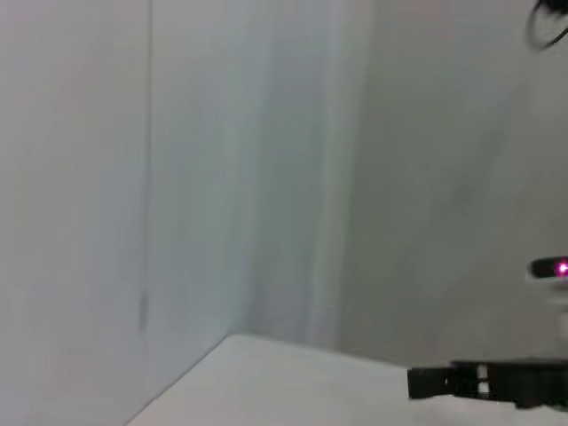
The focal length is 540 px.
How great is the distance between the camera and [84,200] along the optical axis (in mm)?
487

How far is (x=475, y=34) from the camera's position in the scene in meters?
1.30

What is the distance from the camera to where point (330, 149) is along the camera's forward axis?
1.19m

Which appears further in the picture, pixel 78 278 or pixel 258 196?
pixel 258 196

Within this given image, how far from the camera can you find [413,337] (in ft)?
4.83

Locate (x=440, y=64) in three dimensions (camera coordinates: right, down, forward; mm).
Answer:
(395, -369, 1328)

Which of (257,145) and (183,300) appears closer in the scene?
(183,300)

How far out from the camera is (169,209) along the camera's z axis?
24.54 inches

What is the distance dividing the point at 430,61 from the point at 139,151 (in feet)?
3.23

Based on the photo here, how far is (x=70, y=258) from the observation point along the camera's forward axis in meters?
0.48

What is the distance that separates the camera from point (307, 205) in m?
1.10

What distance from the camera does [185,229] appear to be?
66.2 cm

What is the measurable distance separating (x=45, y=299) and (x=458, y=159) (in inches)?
44.54

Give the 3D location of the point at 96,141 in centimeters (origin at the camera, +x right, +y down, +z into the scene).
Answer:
(-16.4, -6.6, 48.9)

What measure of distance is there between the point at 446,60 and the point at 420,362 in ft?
2.61

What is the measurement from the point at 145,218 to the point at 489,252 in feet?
3.49

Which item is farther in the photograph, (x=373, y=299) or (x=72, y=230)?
(x=373, y=299)

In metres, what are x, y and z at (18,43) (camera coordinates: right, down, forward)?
(-0.188, -0.125, 0.395)

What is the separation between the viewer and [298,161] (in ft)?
3.29

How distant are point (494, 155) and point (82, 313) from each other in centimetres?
112.8

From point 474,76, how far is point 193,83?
920mm

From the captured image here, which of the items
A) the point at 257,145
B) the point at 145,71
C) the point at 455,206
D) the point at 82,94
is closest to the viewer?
the point at 82,94

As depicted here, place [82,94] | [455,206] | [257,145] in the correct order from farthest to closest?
1. [455,206]
2. [257,145]
3. [82,94]
